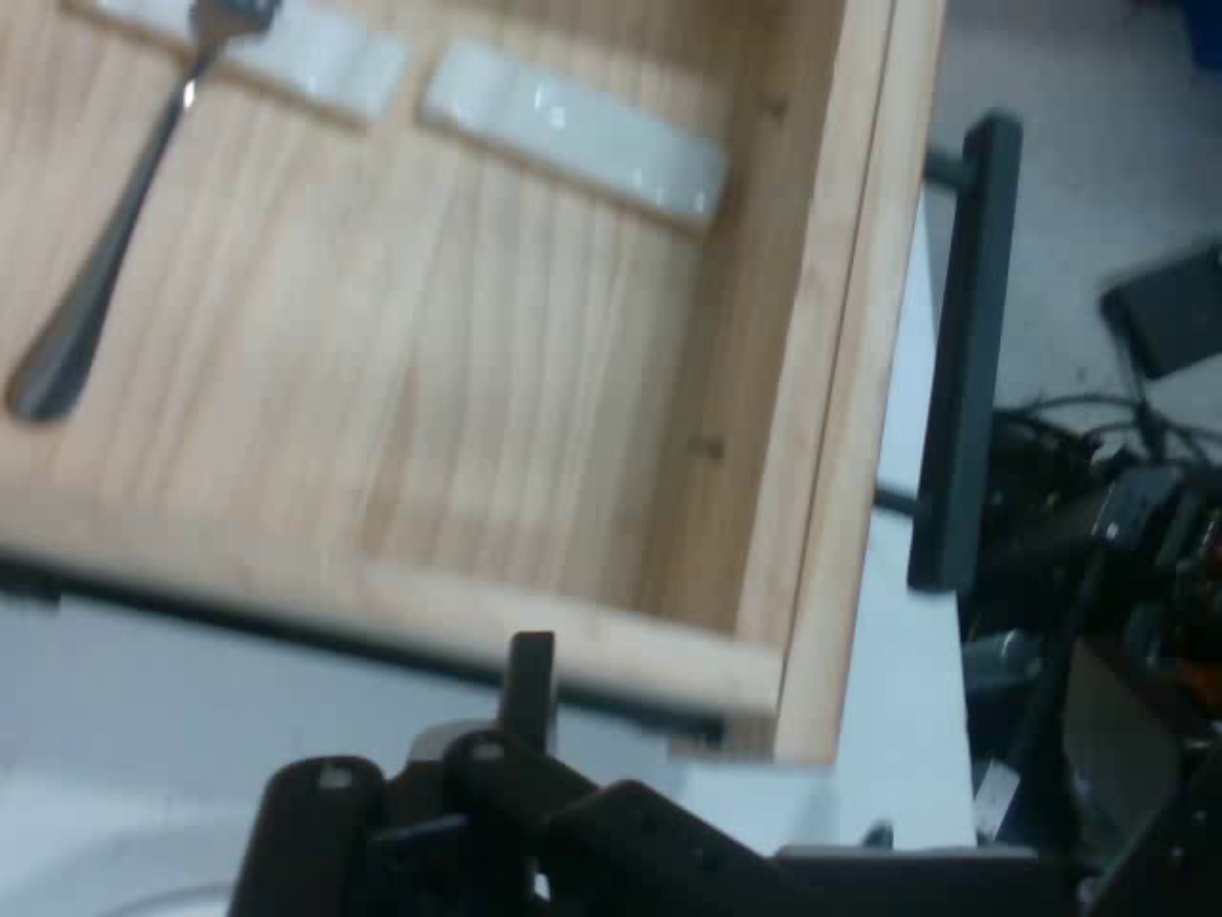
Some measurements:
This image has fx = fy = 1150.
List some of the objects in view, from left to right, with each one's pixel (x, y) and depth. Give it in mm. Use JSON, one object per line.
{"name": "metal fork", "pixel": [50, 379], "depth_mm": 376}
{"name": "white rectangular block", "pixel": [321, 56], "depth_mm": 419}
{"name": "wooden drawer", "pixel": [398, 383], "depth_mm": 401}
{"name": "white rectangular block", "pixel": [585, 134], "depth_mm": 435}

